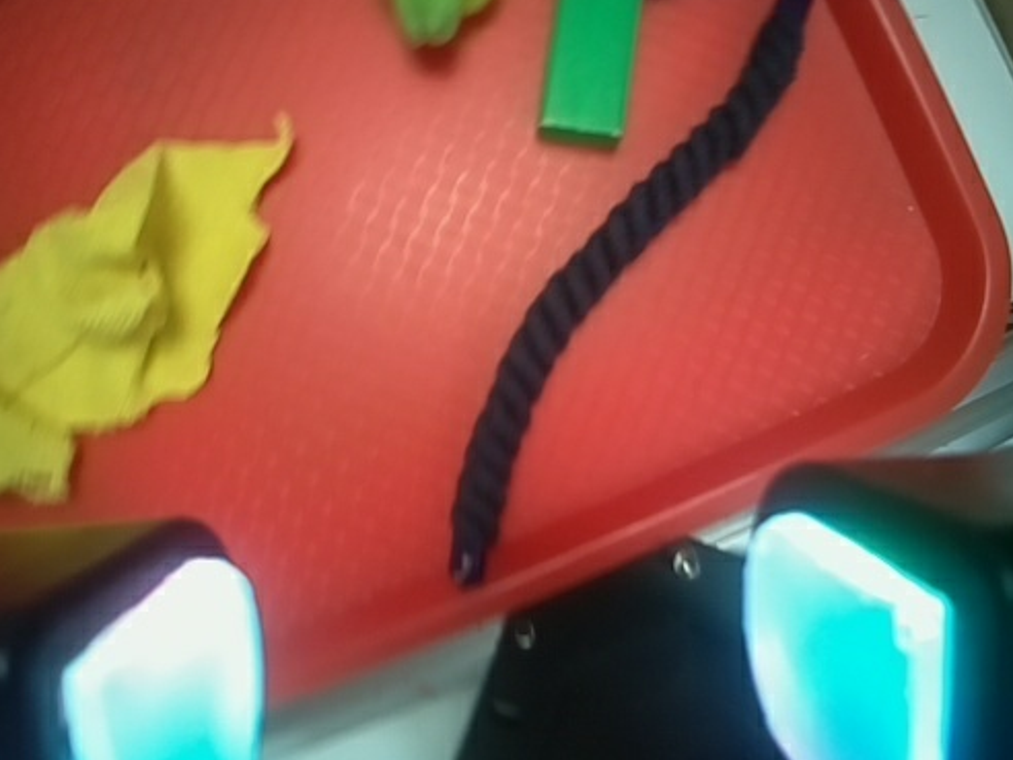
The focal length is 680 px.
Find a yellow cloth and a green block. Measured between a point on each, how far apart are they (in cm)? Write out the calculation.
Yellow cloth: at (93, 326), depth: about 21.1 cm
Green block: at (591, 58), depth: about 23.2 cm
Difference across the image: about 18.5 cm
Depth difference = 23.2 - 21.1 = 2.1 cm
Distance = sqrt(difference across the image^2 + depth difference^2) = sqrt(18.5^2 + 2.1^2) = 18.6 cm
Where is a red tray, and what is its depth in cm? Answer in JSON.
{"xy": [816, 309], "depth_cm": 24.3}
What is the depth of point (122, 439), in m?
0.238
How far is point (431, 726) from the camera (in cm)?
24.0
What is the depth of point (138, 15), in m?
0.245
